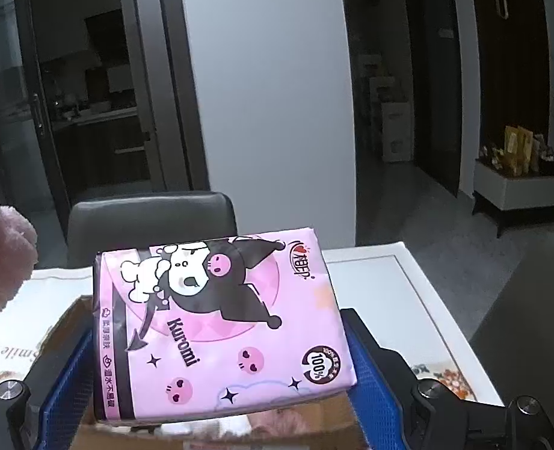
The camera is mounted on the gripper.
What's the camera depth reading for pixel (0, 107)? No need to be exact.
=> 133 cm
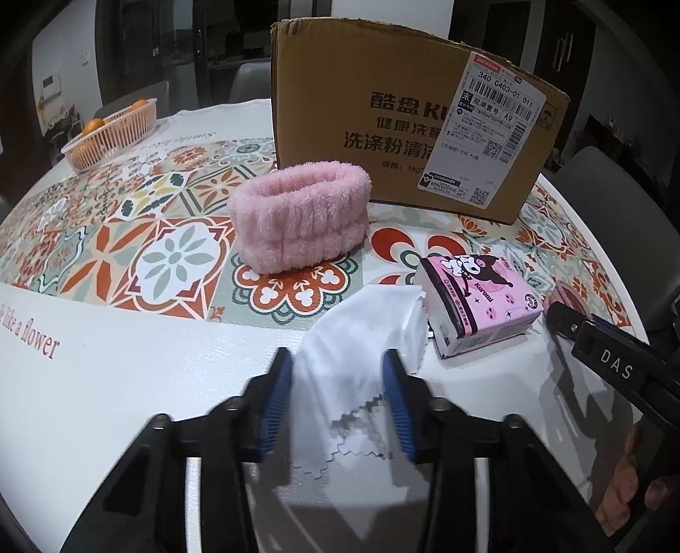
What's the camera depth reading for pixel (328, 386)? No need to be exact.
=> 11 cm
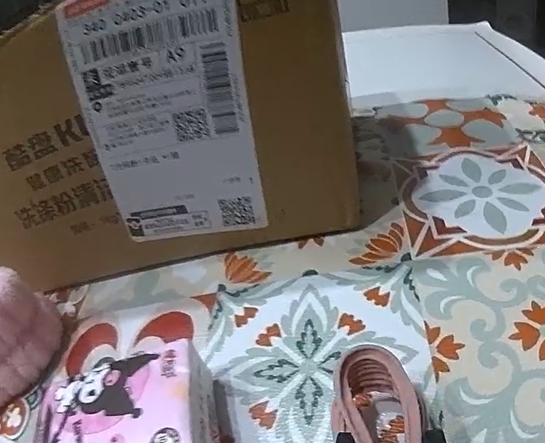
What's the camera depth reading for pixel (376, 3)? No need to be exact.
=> 123 cm
